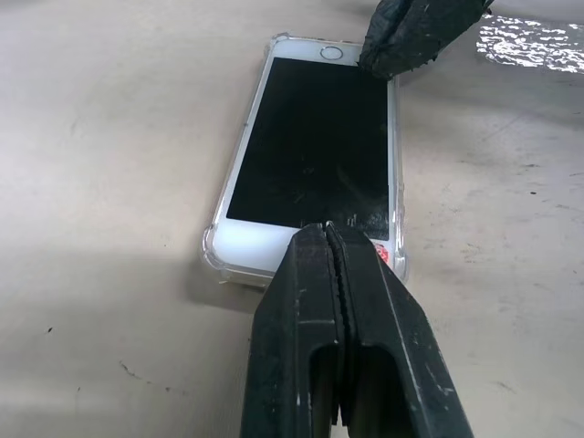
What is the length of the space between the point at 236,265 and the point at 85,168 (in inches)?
2.85

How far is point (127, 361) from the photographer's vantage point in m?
0.095

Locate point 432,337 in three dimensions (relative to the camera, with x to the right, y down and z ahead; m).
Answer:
(0.023, 0.020, 0.061)

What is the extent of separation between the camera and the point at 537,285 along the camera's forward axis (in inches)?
4.27

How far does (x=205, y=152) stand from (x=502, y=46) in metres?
0.154

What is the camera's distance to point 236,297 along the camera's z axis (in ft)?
0.343

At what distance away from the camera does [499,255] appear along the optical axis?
114 millimetres

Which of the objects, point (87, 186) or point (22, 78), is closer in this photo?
point (87, 186)

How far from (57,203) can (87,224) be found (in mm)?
15

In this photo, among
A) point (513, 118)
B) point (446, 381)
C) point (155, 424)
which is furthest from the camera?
point (513, 118)

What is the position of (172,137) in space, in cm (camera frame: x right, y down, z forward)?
(-4.7, -3.2, 14.0)

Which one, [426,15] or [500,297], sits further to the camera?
[426,15]

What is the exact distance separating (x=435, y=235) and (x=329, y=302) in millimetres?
67

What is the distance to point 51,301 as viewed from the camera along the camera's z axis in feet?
0.341

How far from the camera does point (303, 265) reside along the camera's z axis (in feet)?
0.236

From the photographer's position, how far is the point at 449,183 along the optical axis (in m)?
0.129

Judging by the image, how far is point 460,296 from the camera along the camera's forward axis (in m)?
0.106

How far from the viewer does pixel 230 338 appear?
0.098m

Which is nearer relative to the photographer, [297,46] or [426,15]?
[426,15]

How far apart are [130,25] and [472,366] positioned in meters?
0.209

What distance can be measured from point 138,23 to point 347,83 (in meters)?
0.116

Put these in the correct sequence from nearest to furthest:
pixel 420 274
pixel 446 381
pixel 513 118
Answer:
1. pixel 446 381
2. pixel 420 274
3. pixel 513 118

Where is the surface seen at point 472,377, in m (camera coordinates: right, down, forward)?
(0.047, 0.041, 0.093)
